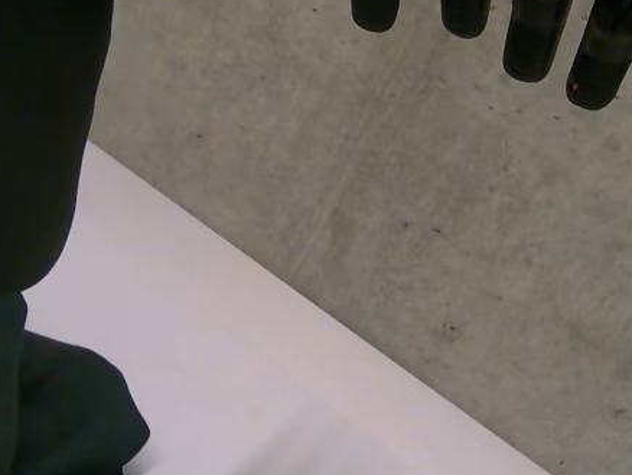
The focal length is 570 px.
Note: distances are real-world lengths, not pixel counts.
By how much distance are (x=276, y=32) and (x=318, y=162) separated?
0.566 ft

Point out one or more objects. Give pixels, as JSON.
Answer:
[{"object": "shorts", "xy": [58, 471]}]

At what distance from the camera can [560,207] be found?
0.601m

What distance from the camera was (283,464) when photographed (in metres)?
0.447

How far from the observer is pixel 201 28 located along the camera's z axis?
762 millimetres

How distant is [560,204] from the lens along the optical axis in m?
0.601

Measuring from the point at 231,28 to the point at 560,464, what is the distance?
66.8 centimetres

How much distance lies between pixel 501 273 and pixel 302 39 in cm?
37.2

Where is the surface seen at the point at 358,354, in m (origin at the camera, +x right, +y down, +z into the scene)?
(0.051, 0.137, 0.668)

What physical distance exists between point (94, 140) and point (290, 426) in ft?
1.858

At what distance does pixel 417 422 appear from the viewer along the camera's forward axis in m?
0.594

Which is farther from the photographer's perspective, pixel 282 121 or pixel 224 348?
pixel 282 121

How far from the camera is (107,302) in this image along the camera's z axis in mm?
529

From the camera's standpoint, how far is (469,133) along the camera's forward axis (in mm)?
633

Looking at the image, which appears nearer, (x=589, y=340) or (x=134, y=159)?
(x=589, y=340)

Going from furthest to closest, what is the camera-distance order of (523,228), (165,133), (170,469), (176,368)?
(165,133) → (523,228) → (176,368) → (170,469)

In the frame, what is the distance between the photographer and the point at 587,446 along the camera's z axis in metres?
0.617

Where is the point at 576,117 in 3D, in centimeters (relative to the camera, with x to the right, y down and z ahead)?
(27.7, -12.7, 58.4)
